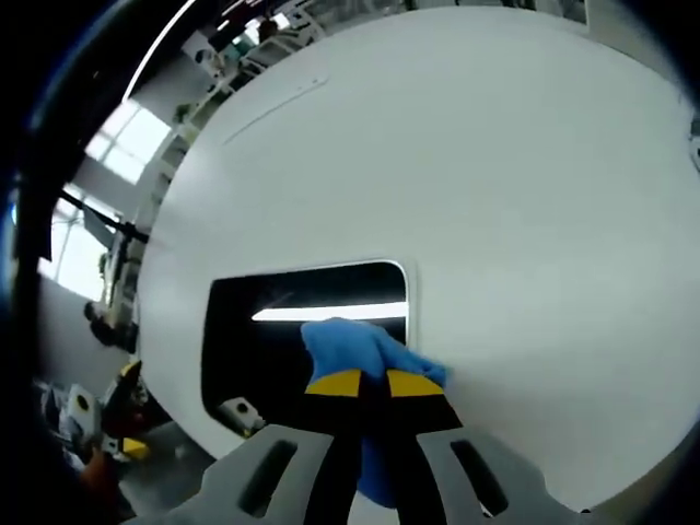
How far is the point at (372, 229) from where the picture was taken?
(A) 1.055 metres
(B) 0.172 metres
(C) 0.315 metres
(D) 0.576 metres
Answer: (B)
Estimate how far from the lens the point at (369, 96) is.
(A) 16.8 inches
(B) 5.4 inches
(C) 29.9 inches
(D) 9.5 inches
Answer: (D)
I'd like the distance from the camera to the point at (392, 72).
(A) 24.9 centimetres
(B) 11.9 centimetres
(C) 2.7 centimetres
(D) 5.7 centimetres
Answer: (A)
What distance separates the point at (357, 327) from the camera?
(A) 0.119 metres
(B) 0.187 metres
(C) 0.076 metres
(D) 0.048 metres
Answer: (A)
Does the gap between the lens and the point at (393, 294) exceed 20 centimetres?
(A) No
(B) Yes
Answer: (A)
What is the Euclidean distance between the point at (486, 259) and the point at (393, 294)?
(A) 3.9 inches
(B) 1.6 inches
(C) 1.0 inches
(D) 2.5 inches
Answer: (D)
